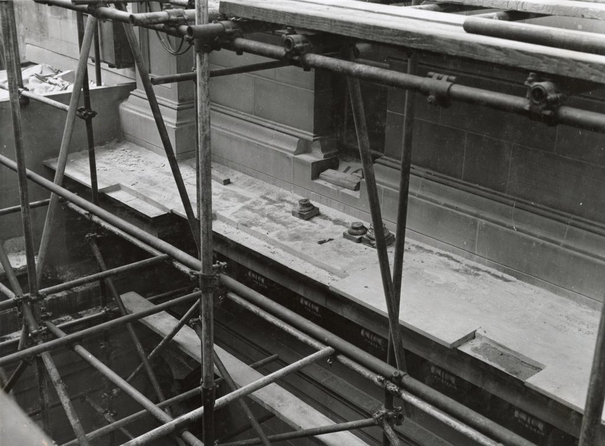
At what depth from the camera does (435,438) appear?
7293 millimetres

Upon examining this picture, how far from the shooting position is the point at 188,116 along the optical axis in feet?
36.5

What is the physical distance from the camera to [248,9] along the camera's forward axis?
4180 millimetres

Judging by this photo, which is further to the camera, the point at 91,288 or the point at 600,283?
the point at 91,288

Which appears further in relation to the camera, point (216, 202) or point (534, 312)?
point (216, 202)

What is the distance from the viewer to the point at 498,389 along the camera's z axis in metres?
6.18

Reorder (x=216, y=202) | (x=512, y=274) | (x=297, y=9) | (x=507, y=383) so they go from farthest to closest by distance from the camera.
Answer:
1. (x=216, y=202)
2. (x=512, y=274)
3. (x=507, y=383)
4. (x=297, y=9)

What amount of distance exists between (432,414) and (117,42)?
8573mm

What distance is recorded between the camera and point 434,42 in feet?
10.8

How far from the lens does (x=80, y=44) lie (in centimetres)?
916

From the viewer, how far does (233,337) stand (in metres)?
9.58

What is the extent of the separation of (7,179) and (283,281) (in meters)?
4.86

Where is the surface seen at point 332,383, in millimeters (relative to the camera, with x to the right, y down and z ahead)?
(332, 1748, 8125)

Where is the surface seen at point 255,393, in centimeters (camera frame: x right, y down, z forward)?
(-44, 161, 700)

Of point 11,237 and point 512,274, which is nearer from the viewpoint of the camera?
point 512,274

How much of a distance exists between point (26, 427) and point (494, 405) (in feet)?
14.5

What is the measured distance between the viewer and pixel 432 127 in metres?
8.02

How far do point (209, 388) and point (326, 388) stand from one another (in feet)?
11.1

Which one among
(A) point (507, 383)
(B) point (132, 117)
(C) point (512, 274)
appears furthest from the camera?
(B) point (132, 117)

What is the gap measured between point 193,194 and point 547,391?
218 inches

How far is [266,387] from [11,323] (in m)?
4.58

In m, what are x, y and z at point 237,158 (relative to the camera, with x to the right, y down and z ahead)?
(-0.92, -0.92, 10.54)

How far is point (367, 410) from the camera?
7820 millimetres
